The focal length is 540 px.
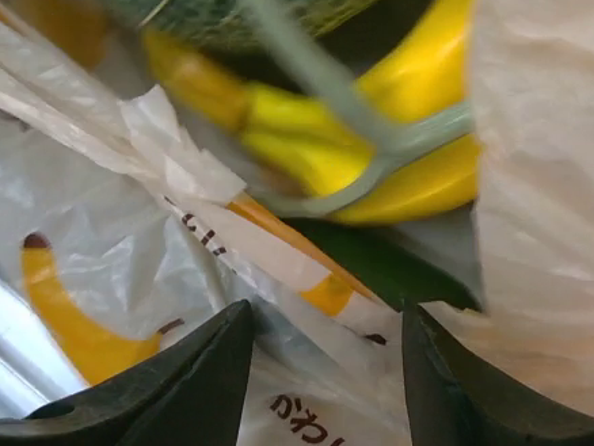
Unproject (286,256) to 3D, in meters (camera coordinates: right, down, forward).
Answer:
(-0.002, 0.009, 0.135)

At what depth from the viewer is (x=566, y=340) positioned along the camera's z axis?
15.1 centimetres

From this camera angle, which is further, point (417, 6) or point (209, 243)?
point (417, 6)

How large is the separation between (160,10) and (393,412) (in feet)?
0.39

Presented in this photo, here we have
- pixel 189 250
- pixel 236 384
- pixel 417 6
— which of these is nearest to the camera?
pixel 236 384

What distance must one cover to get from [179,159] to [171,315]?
0.150 feet

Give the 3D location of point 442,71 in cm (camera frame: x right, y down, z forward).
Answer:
(3.5, -3.6, 12.7)

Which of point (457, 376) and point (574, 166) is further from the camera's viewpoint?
point (574, 166)

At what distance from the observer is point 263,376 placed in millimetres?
151

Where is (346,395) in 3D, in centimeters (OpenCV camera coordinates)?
(1.4, 4.8, 14.6)

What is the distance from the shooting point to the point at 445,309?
0.486ft

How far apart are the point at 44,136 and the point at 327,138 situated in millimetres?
78

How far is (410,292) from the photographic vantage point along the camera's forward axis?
0.16m

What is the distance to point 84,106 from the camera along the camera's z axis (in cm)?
14.0

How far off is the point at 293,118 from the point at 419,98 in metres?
0.03

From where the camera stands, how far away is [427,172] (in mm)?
139

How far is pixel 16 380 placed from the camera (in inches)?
9.38

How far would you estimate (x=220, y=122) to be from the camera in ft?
0.51

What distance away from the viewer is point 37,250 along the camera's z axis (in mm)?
156

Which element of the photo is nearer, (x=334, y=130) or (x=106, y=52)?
(x=334, y=130)

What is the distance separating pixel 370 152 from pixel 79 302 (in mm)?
92

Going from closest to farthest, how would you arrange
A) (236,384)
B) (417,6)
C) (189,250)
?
(236,384) < (189,250) < (417,6)

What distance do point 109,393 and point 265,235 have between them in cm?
5.9
